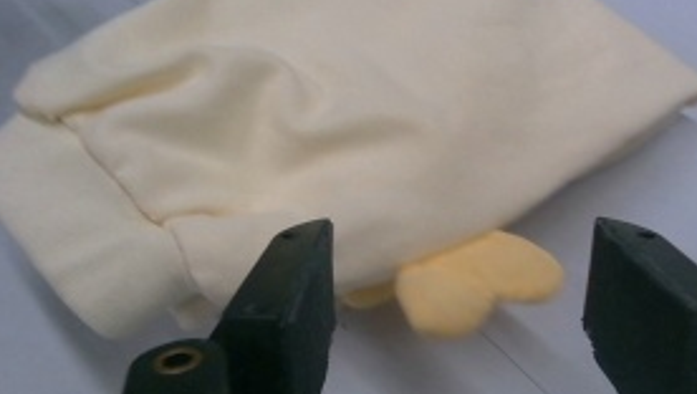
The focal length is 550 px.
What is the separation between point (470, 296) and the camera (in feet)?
0.471

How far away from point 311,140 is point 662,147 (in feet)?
0.449

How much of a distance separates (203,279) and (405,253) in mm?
53

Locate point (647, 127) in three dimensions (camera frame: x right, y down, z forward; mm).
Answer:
(104, -24, 181)

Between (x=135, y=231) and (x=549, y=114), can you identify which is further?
(x=549, y=114)

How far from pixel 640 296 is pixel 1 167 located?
0.165m

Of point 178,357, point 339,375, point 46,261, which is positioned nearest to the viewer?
point 178,357

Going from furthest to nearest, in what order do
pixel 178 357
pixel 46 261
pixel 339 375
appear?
pixel 339 375, pixel 46 261, pixel 178 357

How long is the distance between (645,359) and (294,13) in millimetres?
161

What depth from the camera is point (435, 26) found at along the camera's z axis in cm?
18.6

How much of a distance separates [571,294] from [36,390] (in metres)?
0.178

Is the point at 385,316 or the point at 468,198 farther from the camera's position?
the point at 385,316

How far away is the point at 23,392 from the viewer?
7.39 inches

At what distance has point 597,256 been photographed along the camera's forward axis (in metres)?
0.092

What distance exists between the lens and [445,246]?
0.153m

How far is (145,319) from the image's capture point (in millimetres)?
145

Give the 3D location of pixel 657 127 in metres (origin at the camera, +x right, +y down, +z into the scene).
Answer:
(0.120, -0.027, 0.203)

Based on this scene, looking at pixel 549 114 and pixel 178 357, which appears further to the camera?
pixel 549 114

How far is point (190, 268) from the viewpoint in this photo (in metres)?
0.132

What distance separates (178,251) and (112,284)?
1.9 centimetres

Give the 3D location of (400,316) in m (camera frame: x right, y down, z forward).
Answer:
(0.017, 0.040, 0.178)

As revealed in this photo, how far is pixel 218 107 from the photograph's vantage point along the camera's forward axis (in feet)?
0.537

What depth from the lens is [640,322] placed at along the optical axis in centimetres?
7.9
